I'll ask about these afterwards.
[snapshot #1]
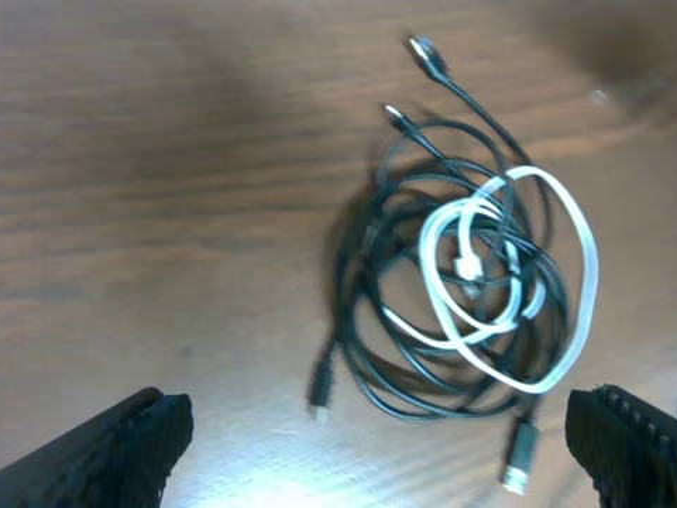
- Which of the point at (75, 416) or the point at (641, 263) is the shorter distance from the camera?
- The point at (75, 416)
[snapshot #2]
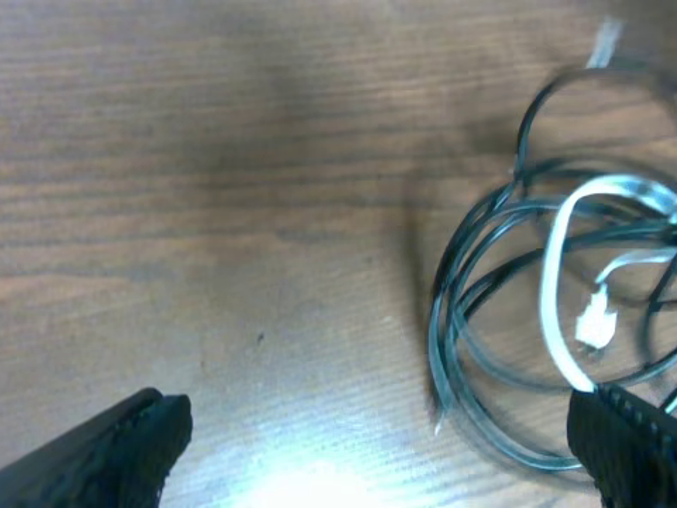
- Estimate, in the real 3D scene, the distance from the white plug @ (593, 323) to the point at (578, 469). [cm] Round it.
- Approximately 9 cm
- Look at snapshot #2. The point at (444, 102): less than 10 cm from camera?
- No
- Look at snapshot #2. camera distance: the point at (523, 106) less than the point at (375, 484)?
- No
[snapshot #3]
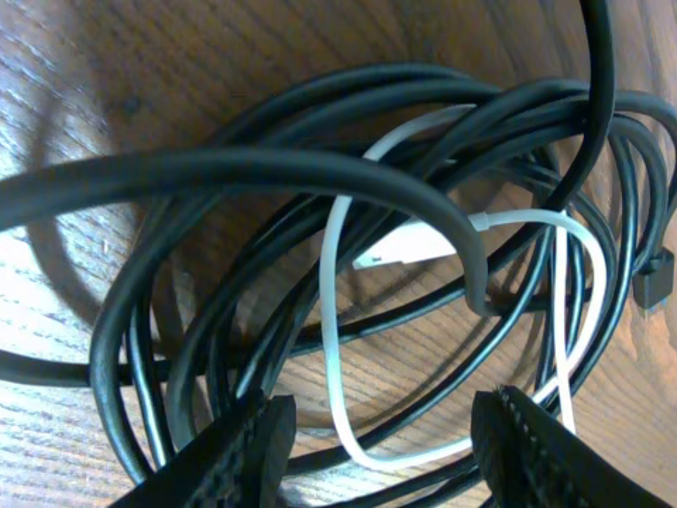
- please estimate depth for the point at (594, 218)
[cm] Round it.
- Approximately 13 cm
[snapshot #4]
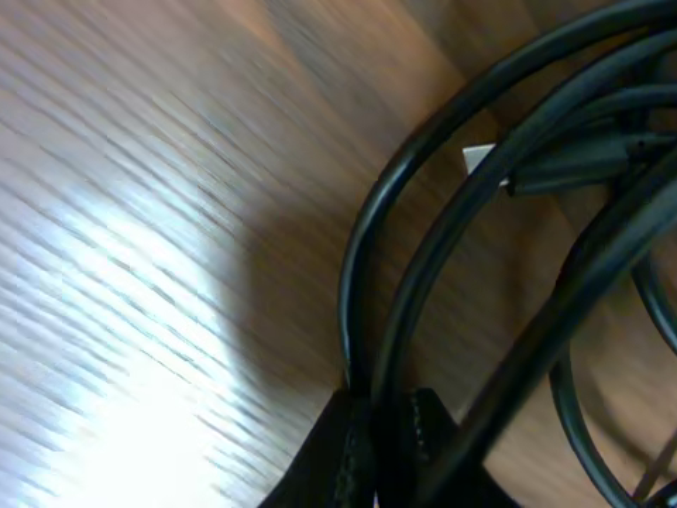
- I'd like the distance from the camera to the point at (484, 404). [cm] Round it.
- Approximately 6 cm
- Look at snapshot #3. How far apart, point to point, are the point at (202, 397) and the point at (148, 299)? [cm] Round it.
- Approximately 4 cm
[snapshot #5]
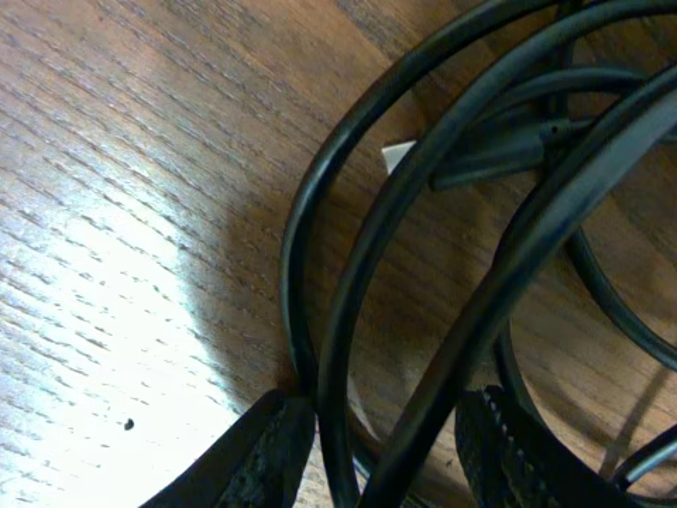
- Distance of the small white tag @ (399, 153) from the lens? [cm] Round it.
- Approximately 8 cm
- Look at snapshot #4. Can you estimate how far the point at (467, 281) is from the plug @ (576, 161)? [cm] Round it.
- Approximately 3 cm
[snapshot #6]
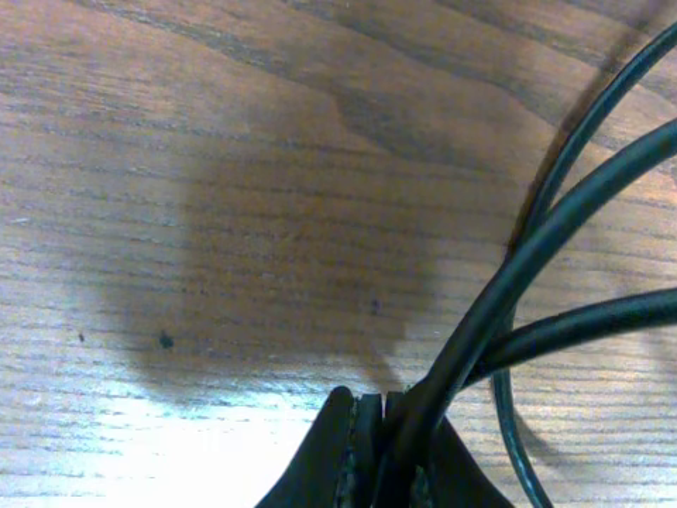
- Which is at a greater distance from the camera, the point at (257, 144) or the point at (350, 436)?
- The point at (257, 144)
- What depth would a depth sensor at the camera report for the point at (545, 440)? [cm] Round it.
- Approximately 12 cm
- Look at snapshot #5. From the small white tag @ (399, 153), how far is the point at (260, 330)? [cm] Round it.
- Approximately 4 cm
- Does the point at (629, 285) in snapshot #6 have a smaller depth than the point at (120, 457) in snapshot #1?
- No
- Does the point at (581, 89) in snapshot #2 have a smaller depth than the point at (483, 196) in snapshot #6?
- No
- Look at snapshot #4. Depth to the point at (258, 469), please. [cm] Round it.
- Approximately 10 cm
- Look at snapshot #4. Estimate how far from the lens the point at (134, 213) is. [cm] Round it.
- Approximately 8 cm
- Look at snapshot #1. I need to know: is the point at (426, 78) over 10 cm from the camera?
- Yes
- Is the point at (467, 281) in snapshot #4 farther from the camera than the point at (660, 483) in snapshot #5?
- No
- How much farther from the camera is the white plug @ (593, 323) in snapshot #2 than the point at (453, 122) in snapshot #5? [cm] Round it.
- 20 cm
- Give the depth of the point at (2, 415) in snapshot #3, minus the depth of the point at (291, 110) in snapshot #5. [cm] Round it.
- 2 cm
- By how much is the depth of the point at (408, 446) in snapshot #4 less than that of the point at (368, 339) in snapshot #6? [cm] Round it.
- 4 cm
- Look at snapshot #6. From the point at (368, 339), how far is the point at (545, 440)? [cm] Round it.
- Approximately 6 cm
